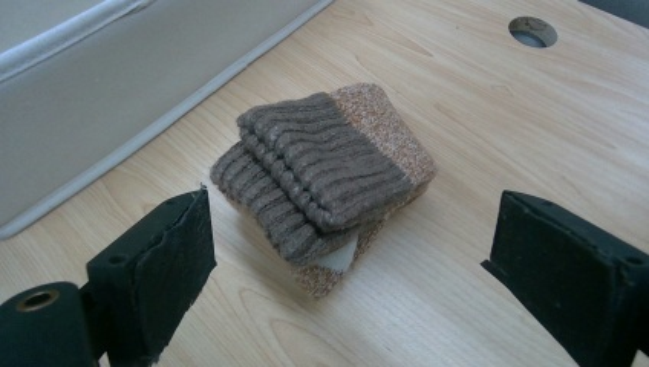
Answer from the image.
[request] Checking: how far is the spot at pixel column 225, row 159 from my camera right now?
(A) 0.042 metres (B) 0.368 metres (C) 0.086 metres (D) 0.178 metres
[reply] D
[request] Which is closer to where the photo was taken from, the spot at pixel column 152, row 126 or the spot at pixel column 565, row 324?
(A) the spot at pixel column 565, row 324 (B) the spot at pixel column 152, row 126
[reply] A
[request] From this vantage point, how far off is the spot at pixel column 61, row 178?
(A) 0.233 metres (B) 0.345 metres
[reply] A
[request] How long would a straight line from the spot at pixel column 225, row 159 to the spot at pixel column 42, row 29 be?
(A) 0.120 metres (B) 0.220 metres
[reply] B
[request] Tell me the distance from the viewpoint to the spot at pixel column 42, row 29.
(A) 1.413 metres (B) 0.806 metres (C) 0.262 metres (D) 0.460 metres
[reply] C
